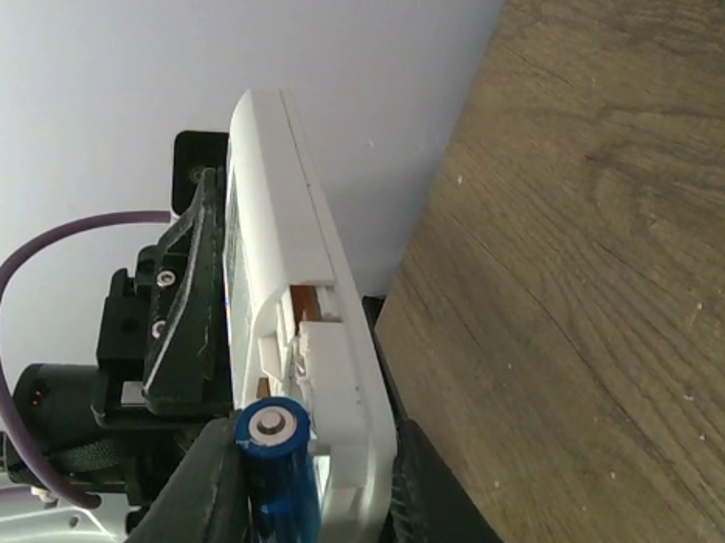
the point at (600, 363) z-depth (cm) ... 35.0
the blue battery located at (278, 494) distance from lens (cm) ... 8.8
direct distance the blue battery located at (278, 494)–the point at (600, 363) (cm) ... 30.0
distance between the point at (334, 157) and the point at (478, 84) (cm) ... 17.0
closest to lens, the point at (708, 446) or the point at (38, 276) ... point at (708, 446)
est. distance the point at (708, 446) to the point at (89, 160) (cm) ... 55.7
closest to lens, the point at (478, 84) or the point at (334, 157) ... point at (478, 84)
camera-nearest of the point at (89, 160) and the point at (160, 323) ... point at (160, 323)
